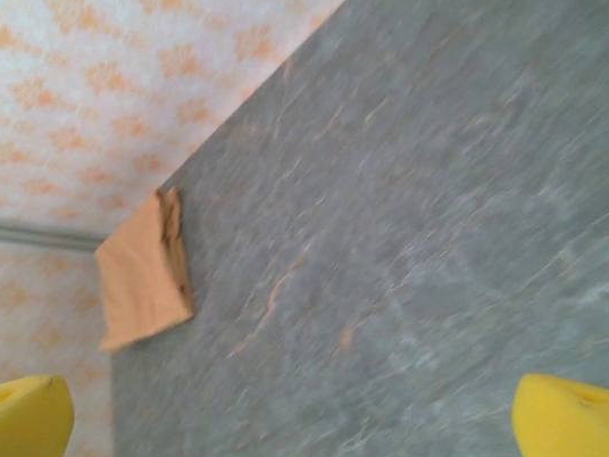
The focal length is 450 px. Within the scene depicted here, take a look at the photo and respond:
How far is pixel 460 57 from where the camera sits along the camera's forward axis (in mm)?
371

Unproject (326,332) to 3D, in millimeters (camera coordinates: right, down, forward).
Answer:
(21, 100, 428)

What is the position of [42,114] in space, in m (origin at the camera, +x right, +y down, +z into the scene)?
(-0.348, -0.152, 0.574)

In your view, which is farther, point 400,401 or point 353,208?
point 353,208

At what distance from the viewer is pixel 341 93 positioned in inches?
18.33

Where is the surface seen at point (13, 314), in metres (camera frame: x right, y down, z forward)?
(-0.507, 0.149, 0.750)

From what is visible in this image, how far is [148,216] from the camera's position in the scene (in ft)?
2.191

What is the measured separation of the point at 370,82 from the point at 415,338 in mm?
245

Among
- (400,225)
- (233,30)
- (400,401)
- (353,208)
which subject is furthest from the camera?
(233,30)

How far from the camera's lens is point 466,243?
0.342m

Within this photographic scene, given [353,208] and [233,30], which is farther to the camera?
[233,30]

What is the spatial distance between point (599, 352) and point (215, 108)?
52.5 centimetres

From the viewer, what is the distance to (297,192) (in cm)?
49.0

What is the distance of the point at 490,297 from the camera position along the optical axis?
1.058 ft

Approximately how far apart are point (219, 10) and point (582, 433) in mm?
515

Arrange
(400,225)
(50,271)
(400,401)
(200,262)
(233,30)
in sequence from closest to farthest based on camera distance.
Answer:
1. (400,401)
2. (400,225)
3. (233,30)
4. (200,262)
5. (50,271)

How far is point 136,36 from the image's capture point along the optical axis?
0.497 meters

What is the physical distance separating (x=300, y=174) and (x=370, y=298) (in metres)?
0.166

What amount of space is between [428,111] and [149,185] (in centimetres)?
54.0

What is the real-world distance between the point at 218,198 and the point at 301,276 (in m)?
0.202

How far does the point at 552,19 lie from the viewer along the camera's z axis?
1.055 feet

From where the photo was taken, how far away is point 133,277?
68.4 cm

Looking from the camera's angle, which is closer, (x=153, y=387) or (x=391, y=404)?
(x=391, y=404)
